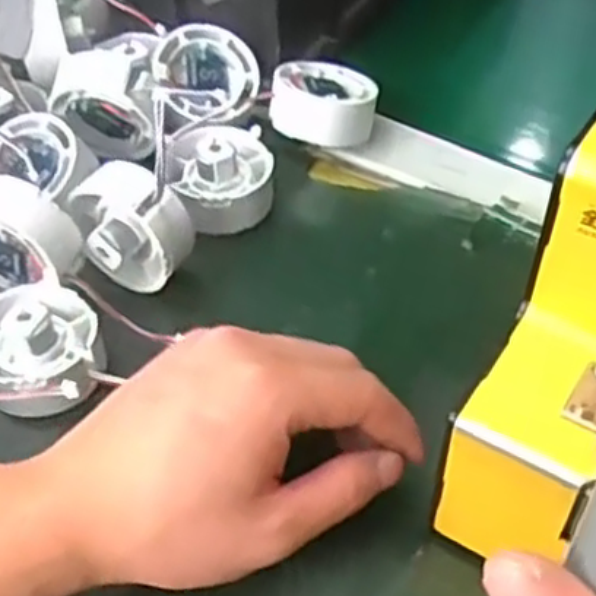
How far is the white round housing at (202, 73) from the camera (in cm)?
48.5
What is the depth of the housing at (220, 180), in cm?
45.8
